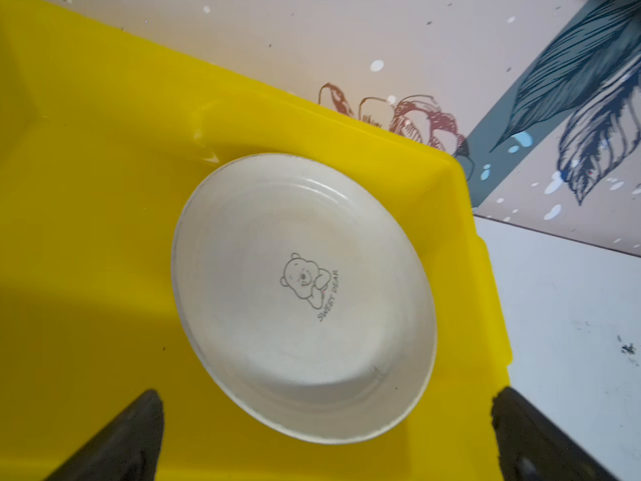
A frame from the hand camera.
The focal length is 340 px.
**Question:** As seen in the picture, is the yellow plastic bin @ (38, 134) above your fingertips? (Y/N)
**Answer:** Y.

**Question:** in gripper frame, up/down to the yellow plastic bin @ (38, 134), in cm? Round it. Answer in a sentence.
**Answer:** It's 2 cm up.

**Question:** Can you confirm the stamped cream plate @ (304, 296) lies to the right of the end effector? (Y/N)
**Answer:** N

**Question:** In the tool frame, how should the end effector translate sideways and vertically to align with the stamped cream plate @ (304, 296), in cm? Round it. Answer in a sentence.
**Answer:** You'd move 1 cm left and 7 cm down.

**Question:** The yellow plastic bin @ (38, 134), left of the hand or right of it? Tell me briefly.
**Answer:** Looks like left.

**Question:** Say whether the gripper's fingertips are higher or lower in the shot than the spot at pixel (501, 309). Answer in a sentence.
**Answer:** The gripper's fingertips are lower in the shot.

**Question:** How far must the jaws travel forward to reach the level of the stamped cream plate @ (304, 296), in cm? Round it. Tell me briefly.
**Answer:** Approx. 13 cm.

